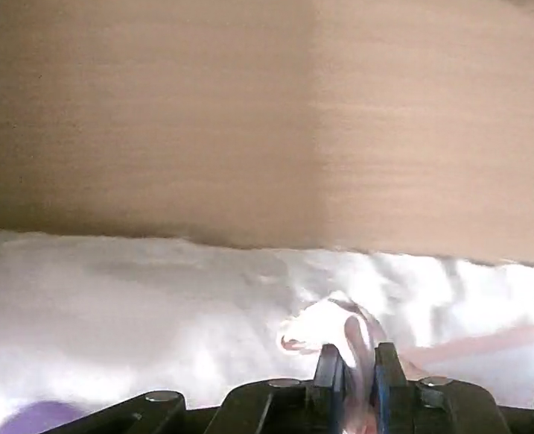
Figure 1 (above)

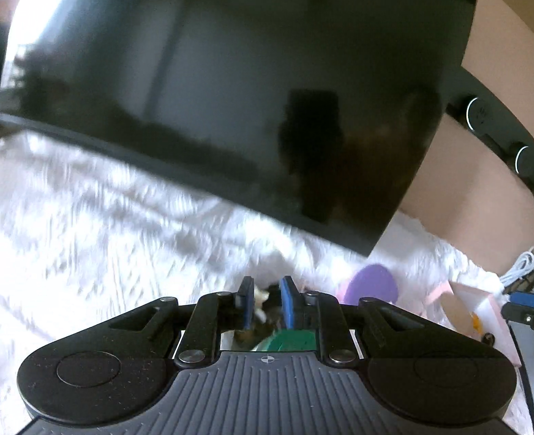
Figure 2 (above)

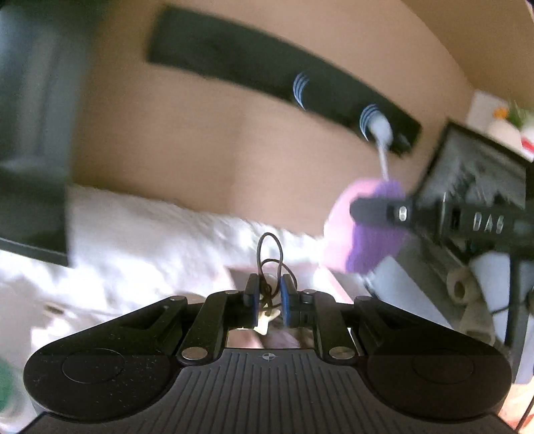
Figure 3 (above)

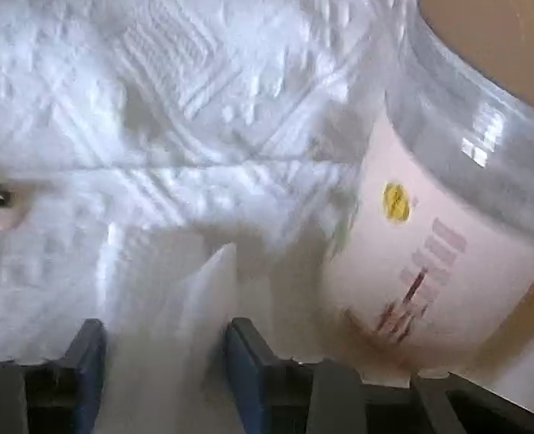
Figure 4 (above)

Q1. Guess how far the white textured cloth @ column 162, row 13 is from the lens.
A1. 22.5 centimeters.

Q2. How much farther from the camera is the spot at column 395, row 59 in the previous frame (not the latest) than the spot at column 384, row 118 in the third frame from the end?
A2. 10.6 centimeters.

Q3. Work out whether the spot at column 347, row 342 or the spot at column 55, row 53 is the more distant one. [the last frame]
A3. The spot at column 55, row 53.

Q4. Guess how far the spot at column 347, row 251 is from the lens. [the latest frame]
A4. 17.0 centimeters.

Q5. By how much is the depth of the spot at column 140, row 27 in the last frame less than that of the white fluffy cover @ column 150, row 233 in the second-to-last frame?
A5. 8.5 centimeters.

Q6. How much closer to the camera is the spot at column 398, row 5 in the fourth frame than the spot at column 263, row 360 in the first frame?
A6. 8.4 centimeters.

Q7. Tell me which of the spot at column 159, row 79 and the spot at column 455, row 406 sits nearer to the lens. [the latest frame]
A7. The spot at column 455, row 406.

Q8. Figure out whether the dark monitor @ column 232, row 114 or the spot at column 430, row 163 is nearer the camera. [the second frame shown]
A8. The dark monitor @ column 232, row 114.

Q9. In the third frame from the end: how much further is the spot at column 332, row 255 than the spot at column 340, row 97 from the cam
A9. 14.8 centimeters.

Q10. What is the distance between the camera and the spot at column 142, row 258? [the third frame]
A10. 30.0 centimeters.

